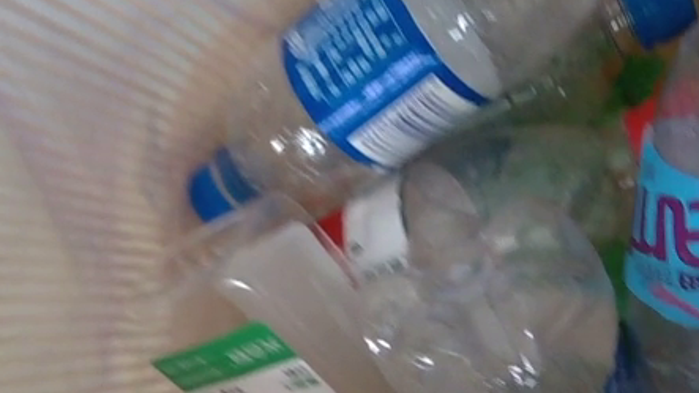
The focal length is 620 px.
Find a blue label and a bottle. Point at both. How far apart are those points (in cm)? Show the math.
Blue label: at (368, 76), depth ≈ 17.1 cm
Bottle: at (459, 2), depth ≈ 16.5 cm
Gap in the image plane ≈ 3.1 cm
Depth gap = 17.1 − 16.5 = 0.6 cm
Straight-line distance = √(gap in the image plane² + depth gap²) = √(3.1² + 0.6²) = 3.2 cm
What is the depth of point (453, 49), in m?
0.165
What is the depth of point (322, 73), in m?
0.176
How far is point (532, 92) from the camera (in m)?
0.189
